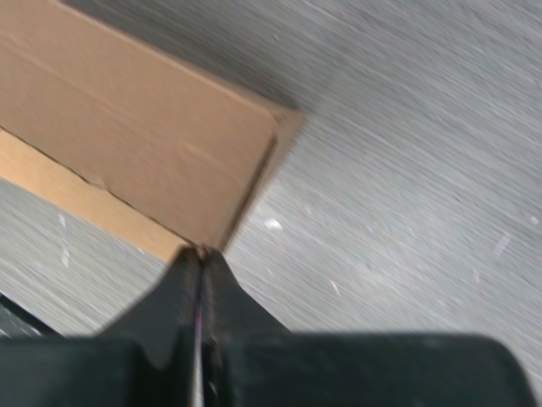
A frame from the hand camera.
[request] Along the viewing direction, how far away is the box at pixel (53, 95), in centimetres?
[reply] Looks like 17.9 centimeters.
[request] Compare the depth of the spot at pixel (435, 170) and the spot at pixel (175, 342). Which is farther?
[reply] Probably the spot at pixel (435, 170).
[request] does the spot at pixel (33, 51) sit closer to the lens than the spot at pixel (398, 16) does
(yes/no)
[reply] Yes.
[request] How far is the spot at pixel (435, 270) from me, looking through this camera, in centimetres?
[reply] Somewhere near 35.3 centimeters.
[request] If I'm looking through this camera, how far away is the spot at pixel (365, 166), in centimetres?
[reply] Close to 34.1 centimeters.
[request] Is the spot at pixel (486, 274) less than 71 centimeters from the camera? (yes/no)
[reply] Yes.
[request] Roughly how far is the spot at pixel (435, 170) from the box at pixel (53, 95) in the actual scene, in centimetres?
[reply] Roughly 25.1 centimeters.
